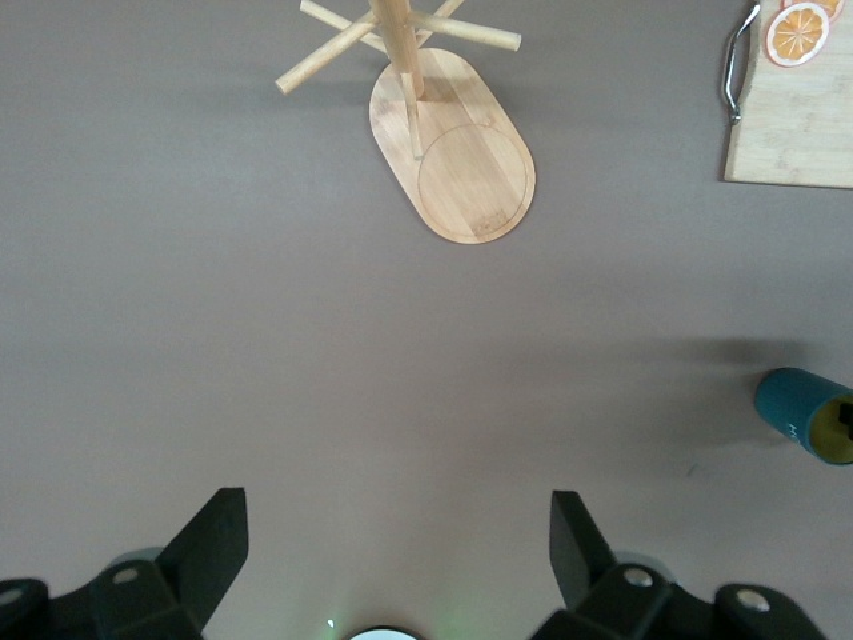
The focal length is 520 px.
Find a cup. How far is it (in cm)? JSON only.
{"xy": [805, 412], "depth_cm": 53.7}
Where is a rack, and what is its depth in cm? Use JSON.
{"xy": [459, 167], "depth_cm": 56.5}
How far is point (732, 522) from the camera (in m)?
0.661
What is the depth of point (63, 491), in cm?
67.3
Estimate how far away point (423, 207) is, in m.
0.575
